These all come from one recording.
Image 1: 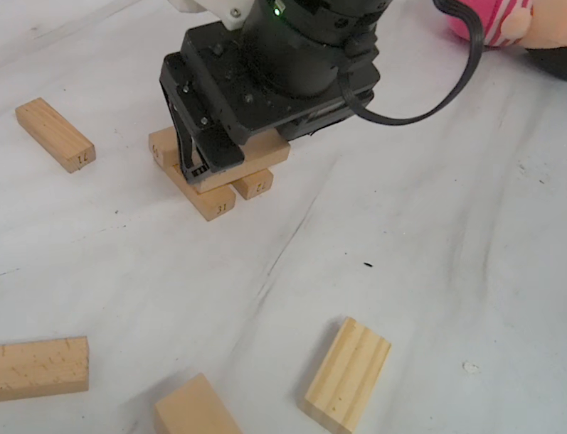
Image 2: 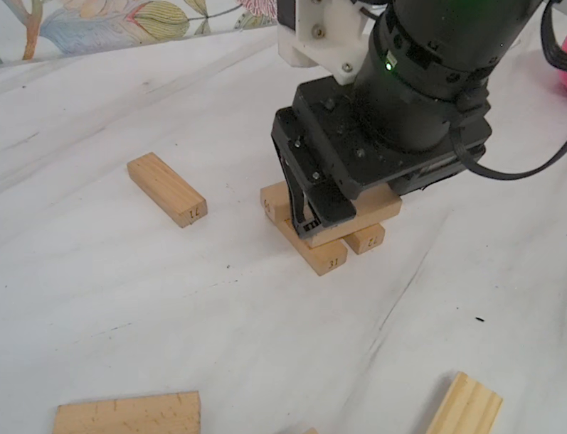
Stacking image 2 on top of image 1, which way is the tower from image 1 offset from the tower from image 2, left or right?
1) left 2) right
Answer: 1
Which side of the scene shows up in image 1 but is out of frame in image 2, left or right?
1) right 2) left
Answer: 1
